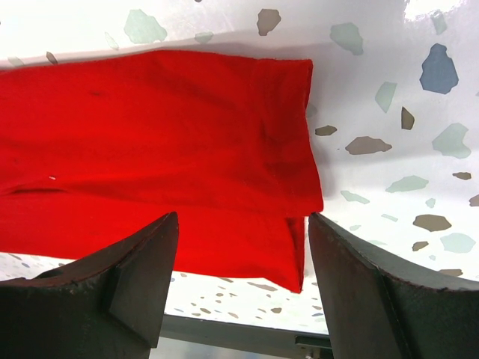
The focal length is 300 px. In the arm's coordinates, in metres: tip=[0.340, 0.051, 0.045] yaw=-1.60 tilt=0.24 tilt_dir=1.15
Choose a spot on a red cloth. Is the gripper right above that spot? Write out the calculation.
Red cloth: at (114, 143)
Where the gripper would land: (255, 178)
Offset right in the image ~ -0.088 m
Offset up in the image ~ 0.009 m
Image right, in the arm's axes = (cos(yaw), sin(yaw)) = (cos(-1.60), sin(-1.60)) = (-0.029, -1.000)
Image up, in the arm's axes = (-sin(yaw), cos(yaw)) = (1.000, -0.029)
Move = offset right * image right + offset up * image up = -0.088 * (-0.029, -1.000) + 0.009 * (1.000, -0.029) = (0.012, 0.088) m
Target = tip + move = (0.340, 0.051) + (0.012, 0.088) = (0.352, 0.139) m
Distance to move = sqrt(0.012**2 + 0.088**2) = 0.089 m
Lined up (within 0.02 m)? 0.089 >= 0.02, so no
